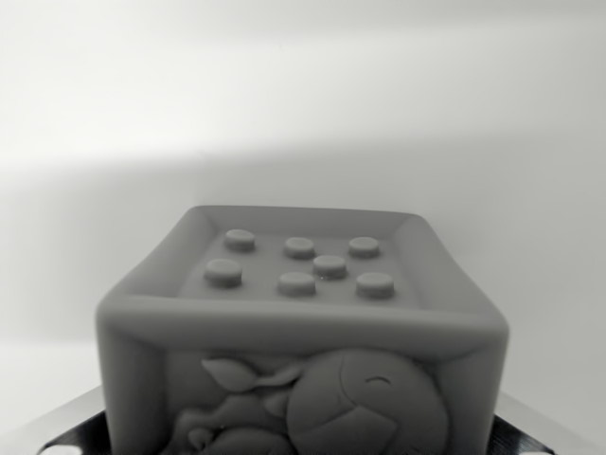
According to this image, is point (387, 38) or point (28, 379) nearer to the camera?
point (387, 38)

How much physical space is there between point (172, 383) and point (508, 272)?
8.3 cm

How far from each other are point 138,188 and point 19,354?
55 mm

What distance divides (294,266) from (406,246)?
2.5 cm

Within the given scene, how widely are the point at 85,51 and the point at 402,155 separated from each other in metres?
0.07

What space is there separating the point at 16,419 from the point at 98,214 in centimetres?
6.3

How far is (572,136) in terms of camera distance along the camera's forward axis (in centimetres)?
10.7

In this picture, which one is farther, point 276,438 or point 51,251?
point 51,251

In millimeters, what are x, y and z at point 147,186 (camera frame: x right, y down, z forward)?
(-37, -10, 111)

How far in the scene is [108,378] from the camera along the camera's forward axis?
2.78 inches

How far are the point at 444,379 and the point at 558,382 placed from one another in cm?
7.1

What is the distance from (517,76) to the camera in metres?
0.10

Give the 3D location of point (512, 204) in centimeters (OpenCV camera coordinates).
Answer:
(4.7, -0.6, 11.1)

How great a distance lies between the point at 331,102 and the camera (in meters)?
0.10

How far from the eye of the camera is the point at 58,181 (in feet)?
0.36

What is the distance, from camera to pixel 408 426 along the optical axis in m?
0.07

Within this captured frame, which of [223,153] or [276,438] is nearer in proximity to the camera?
[276,438]

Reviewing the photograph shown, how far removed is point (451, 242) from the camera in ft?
0.37

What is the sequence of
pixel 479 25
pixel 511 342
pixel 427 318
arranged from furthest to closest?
pixel 511 342
pixel 479 25
pixel 427 318

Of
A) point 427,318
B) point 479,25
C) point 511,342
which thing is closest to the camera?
point 427,318

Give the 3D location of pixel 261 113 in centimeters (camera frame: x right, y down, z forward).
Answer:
(-1.1, -2.6, 10.6)

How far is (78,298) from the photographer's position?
119mm

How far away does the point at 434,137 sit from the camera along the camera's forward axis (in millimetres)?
107
